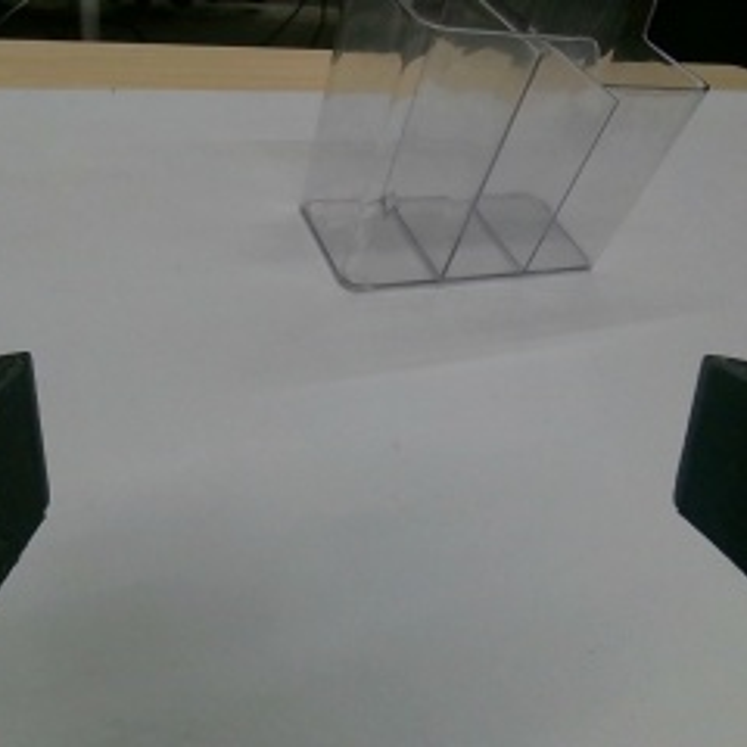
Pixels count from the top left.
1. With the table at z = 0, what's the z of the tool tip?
0.088 m.
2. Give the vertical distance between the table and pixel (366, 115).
0.055 m.
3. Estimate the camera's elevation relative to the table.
0.168 m.
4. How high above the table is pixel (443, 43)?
0.090 m.
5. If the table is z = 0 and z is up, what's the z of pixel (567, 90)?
0.079 m.
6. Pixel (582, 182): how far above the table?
0.045 m.
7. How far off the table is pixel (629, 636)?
0.000 m.
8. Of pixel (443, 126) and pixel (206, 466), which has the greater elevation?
Pixel (443, 126).
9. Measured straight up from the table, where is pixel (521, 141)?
0.062 m.
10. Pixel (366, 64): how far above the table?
0.069 m.
